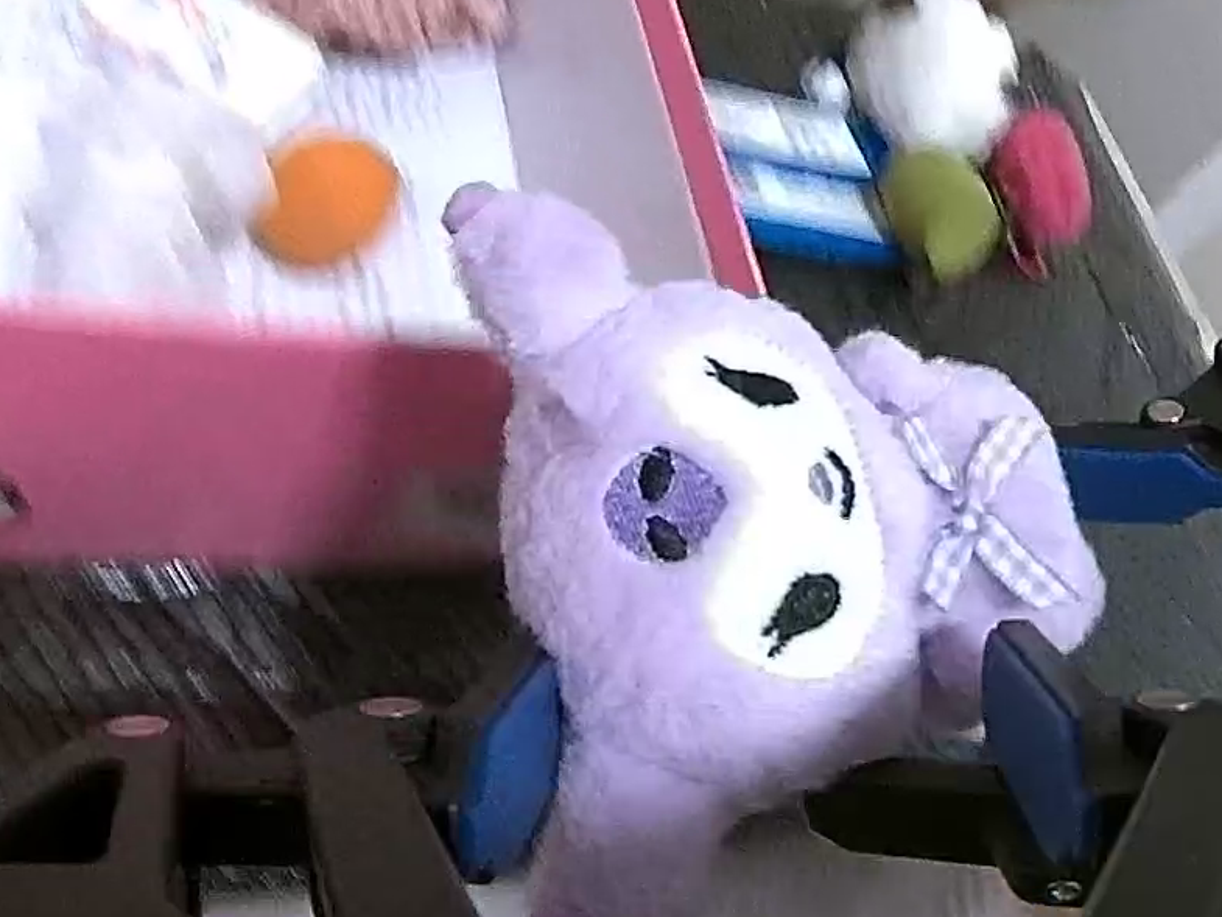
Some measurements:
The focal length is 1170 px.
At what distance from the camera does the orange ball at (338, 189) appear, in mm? 309 mm.
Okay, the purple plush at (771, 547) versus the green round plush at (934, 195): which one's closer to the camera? The purple plush.
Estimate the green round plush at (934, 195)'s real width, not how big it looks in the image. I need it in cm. 4.0 cm.
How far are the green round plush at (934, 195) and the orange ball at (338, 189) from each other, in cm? 22.3 cm.
